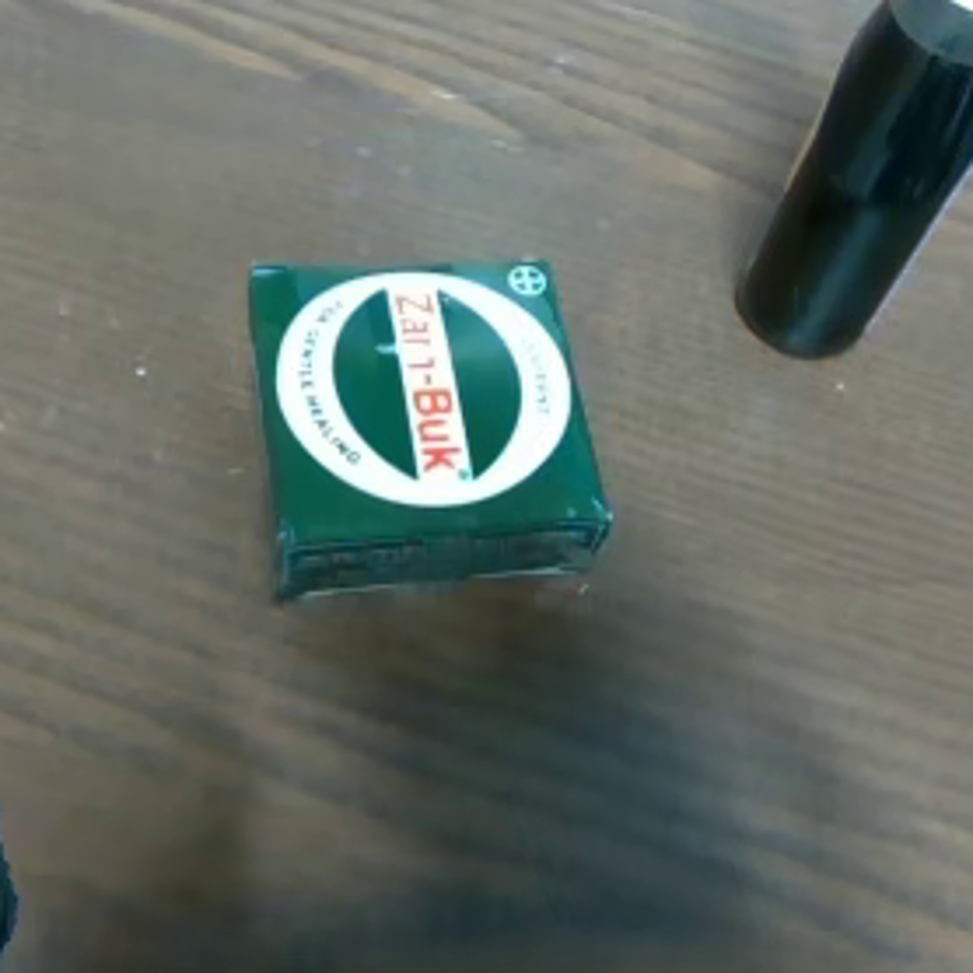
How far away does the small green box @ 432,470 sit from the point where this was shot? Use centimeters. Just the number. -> 20.6
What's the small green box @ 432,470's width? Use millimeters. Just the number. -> 59
